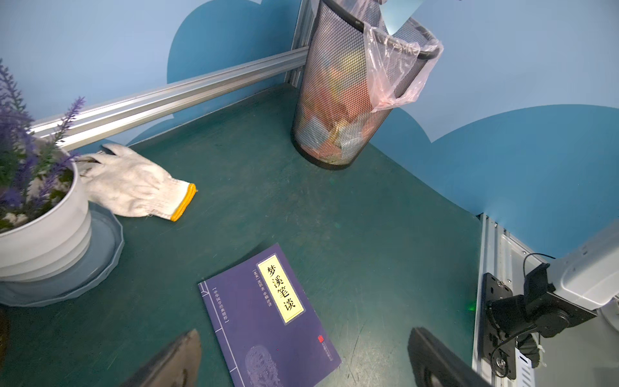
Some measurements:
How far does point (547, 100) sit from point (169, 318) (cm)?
77.0 centimeters
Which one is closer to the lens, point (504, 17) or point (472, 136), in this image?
Point (504, 17)
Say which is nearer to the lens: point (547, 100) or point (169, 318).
Point (169, 318)
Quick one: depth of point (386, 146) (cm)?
64.0 centimeters
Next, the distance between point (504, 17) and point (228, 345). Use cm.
70.3 centimeters
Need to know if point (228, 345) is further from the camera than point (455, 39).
No
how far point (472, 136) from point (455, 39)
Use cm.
21.0 centimeters
